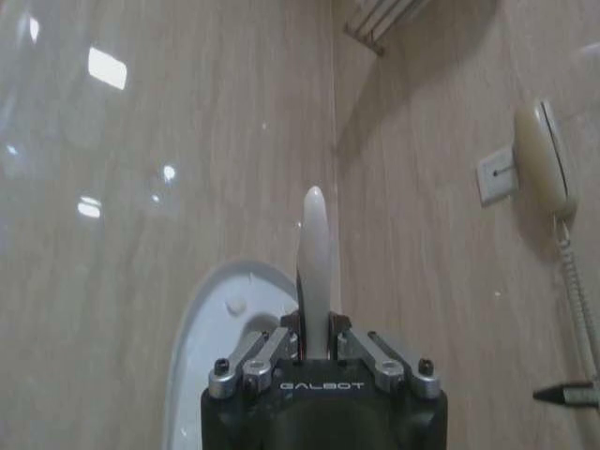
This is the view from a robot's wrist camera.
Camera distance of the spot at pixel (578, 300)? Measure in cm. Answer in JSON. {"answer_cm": 58.5}
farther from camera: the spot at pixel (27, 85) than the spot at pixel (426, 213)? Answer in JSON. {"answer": false}
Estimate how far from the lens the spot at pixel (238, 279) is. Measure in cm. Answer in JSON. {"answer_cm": 61.0}
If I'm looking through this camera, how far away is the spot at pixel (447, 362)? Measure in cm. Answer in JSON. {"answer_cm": 78.5}
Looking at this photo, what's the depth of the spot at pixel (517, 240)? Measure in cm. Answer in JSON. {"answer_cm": 69.4}
